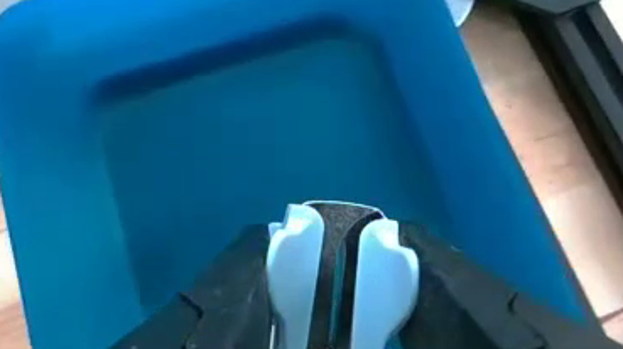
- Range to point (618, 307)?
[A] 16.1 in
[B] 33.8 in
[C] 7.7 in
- [C]
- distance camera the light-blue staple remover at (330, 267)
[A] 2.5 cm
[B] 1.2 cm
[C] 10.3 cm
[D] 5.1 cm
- [C]
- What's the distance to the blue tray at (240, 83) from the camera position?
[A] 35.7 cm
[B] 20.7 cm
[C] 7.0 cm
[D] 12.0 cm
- [B]
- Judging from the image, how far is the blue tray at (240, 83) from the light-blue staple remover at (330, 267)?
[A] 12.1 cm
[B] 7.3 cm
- [A]
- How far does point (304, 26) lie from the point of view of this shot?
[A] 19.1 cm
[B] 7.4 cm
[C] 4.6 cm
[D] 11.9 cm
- [A]
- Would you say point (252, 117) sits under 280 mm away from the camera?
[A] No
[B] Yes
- [B]
